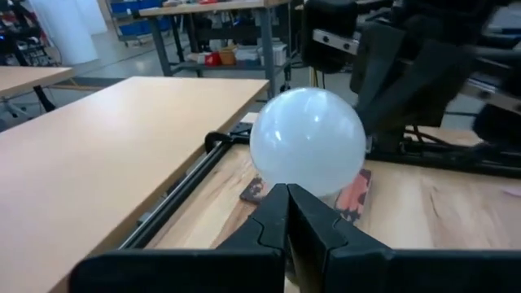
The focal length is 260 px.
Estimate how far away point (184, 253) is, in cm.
3.4
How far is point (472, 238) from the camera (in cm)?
38.8
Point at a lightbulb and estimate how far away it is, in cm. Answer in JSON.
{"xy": [308, 135], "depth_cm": 11.8}
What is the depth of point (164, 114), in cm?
87.3
